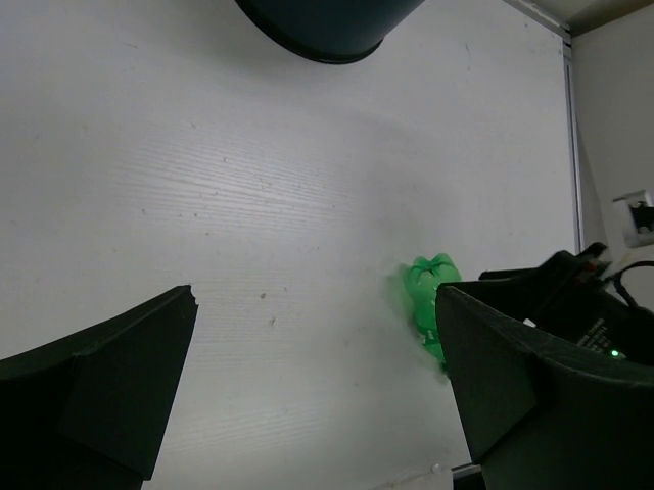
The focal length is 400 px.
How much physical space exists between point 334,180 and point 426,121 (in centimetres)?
17.5

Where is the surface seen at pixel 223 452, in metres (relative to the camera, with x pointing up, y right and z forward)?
(-0.181, -0.095, 0.354)

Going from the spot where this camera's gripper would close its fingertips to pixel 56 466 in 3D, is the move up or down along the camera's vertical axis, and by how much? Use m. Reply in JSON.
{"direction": "down", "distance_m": 0.025}

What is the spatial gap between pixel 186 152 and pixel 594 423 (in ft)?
1.203

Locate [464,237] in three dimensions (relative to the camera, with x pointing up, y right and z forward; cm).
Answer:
(1.8, 18.3, 54.3)

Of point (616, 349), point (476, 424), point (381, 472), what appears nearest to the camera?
point (476, 424)

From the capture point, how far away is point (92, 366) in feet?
0.283

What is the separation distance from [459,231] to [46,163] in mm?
459

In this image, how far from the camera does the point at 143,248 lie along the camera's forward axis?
33.8cm

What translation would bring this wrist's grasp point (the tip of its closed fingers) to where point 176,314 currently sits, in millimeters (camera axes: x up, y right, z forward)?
(-5, -45, -17)

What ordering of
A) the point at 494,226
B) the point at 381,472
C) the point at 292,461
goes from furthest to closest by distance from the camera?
1. the point at 494,226
2. the point at 381,472
3. the point at 292,461

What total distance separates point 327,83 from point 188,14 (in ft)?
0.510

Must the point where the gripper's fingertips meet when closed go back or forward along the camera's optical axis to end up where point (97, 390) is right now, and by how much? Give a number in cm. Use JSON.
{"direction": "back", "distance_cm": 6.2}

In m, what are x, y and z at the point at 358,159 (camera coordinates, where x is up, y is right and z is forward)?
(0.105, 0.033, 0.463)

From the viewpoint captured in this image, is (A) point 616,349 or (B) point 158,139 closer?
(A) point 616,349

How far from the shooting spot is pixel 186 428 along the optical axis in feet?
1.119

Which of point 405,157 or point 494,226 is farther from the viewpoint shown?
point 494,226

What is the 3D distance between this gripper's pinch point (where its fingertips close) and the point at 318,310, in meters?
0.272

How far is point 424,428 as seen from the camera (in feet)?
1.557

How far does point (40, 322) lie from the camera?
29.7 cm

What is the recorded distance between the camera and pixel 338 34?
410mm

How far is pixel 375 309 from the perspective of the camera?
455 mm

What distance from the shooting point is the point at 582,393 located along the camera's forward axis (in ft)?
0.209

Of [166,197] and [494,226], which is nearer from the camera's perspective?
[166,197]

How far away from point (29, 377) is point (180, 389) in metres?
0.299

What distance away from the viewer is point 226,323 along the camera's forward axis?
367 millimetres

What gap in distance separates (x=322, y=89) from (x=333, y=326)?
0.861 ft
